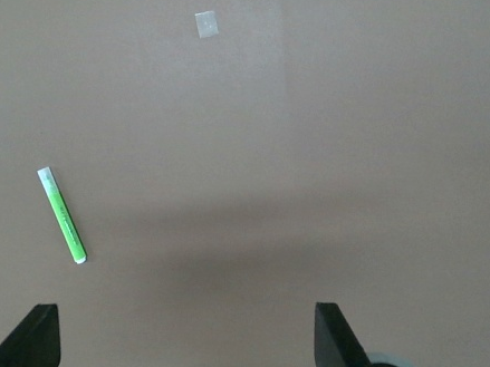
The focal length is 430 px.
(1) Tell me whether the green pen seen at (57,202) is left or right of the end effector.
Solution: Left.
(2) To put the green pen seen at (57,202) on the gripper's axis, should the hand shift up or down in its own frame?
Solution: Down.
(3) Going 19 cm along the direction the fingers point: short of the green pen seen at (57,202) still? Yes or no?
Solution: Yes.
